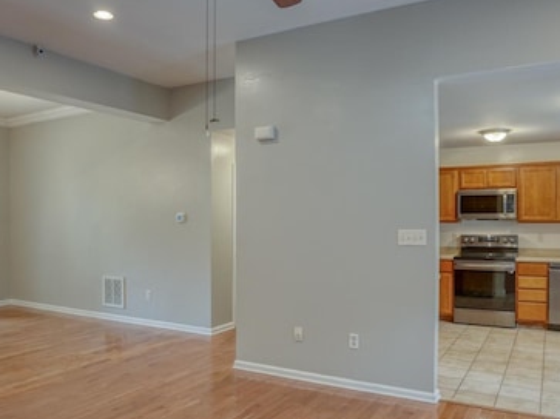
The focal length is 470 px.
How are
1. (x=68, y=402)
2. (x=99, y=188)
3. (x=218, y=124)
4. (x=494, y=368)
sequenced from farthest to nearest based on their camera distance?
(x=99, y=188)
(x=218, y=124)
(x=494, y=368)
(x=68, y=402)

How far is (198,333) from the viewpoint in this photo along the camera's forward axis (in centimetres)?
564

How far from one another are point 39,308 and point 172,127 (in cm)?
376

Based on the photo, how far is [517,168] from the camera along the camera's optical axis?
6.55 meters

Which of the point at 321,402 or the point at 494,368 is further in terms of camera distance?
the point at 494,368

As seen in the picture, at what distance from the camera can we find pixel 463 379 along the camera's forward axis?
3997mm

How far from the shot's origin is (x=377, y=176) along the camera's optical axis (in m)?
3.74

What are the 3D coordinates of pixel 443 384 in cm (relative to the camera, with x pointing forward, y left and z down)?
(388, -135, 145)

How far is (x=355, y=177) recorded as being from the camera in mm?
3825

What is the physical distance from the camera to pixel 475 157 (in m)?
7.02

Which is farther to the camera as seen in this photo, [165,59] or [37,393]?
[165,59]

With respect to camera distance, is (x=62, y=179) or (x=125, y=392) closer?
(x=125, y=392)

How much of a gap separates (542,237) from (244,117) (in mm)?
4718

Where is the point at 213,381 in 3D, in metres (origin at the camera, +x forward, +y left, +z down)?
(3.98, 0.57, 1.48)

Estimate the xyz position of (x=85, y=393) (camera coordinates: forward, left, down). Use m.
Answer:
(3.68, 1.55, 1.47)

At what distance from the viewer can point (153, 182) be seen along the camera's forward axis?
6110 millimetres

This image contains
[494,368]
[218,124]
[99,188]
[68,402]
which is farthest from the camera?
[99,188]

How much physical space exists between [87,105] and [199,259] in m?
2.13

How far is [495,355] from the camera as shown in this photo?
4.73 metres

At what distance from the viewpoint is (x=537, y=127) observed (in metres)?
5.62

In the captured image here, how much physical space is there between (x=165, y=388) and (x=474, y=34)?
3577 mm

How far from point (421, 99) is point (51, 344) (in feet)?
15.0

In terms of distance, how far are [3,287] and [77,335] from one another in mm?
2884
